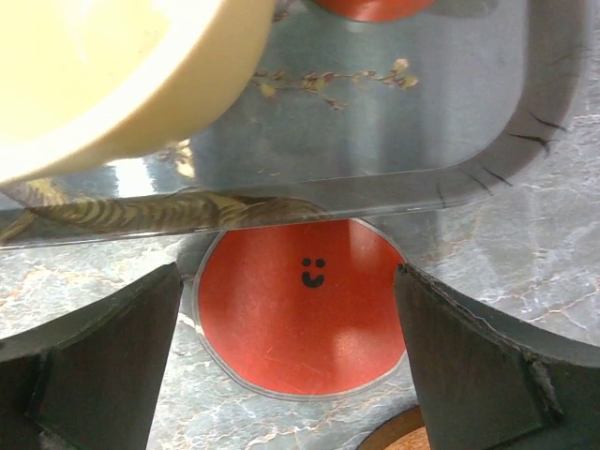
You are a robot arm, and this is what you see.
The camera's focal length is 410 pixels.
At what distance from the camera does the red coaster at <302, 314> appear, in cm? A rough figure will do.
15 cm

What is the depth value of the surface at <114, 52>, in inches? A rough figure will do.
5 in

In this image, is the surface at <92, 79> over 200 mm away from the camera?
no

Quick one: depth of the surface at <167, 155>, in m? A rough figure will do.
0.14 m

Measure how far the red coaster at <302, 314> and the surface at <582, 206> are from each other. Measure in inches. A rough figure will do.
4 in

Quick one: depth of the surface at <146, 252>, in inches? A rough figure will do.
6 in

